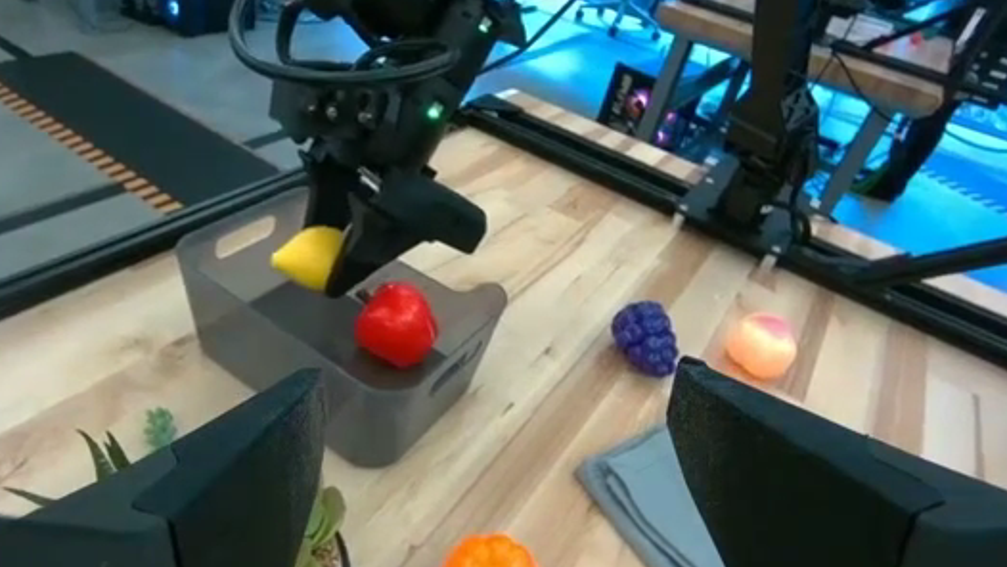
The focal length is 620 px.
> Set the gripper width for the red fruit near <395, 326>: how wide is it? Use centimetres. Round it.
About 5 centimetres
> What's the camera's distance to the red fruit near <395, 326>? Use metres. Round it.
About 0.43 metres
